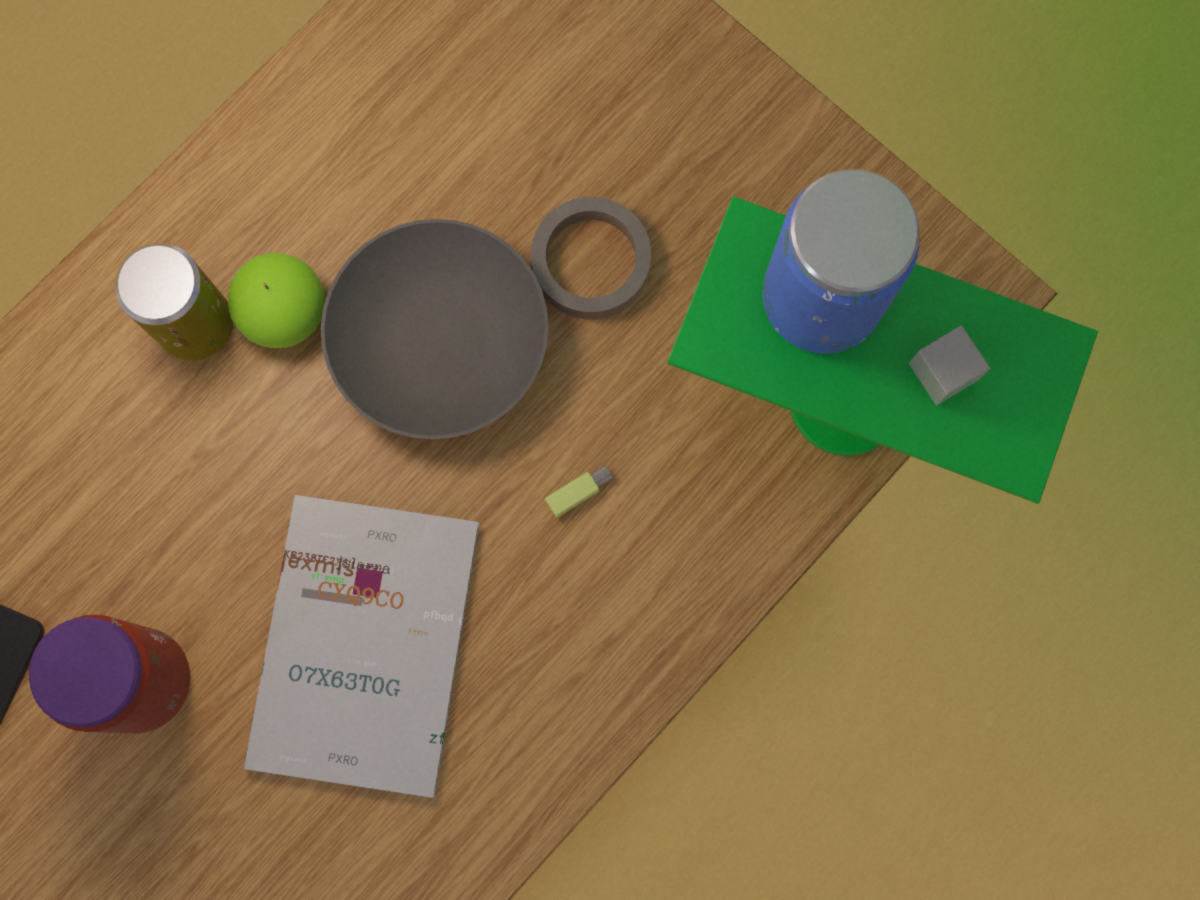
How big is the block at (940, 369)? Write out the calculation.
Real span ≈ 4.4 cm
Edge pixels: (922, 382), (975, 348)
Span in the image = √((975 - 922)² + (382 - 348)²) = 63 px
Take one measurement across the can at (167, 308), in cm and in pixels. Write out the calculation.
Real span ≈ 6.2 cm
Edge pixels: (146, 330), (203, 273)
Span in the image = √((203 - 146)² + (330 - 273)²) = 81 px
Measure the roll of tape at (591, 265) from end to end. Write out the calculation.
Real span ≈ 10.5 cm
Edge pixels: (591, 197), (591, 319)
Span in the image = 319 - 197 = 122 px
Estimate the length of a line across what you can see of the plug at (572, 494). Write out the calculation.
Real span ≈ 5.8 cm
Edge pixels: (550, 508), (609, 471)
Span in the image = √((609 - 550)² + (508 - 471)²) = 70 px
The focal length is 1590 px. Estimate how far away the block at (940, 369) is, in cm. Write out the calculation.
Distance from the camera = focal length × real span / span in the image = 1590 × 4.4 / 63 = 111.0 cm
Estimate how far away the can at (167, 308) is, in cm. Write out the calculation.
Distance from the camera = focal length × real span / span in the image = 1590 × 6.2 / 81 = 121.7 cm
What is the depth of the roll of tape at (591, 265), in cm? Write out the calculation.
Distance from the camera = focal length × real span / span in the image = 1590 × 10.5 / 122 = 136.8 cm
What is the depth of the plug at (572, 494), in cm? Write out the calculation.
Distance from the camera = focal length × real span / span in the image = 1590 × 5.8 / 70 = 131.7 cm
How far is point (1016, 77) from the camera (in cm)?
220.4
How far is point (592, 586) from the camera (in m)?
1.303
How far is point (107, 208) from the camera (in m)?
2.167
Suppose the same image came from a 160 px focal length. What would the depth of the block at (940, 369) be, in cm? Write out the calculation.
Distance from the camera = focal length × real span / span in the image = 160 × 4.4 / 63 = 11.2 cm
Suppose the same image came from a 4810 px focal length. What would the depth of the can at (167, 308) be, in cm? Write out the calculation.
Distance from the camera = focal length × real span / span in the image = 4810 × 6.2 / 81 = 368.2 cm
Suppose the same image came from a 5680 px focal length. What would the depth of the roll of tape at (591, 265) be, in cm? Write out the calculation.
Distance from the camera = focal length × real span / span in the image = 5680 × 10.5 / 122 = 488.9 cm
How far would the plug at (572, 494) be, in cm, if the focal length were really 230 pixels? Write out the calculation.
Distance from the camera = focal length × real span / span in the image = 230 × 5.8 / 70 = 19.1 cm
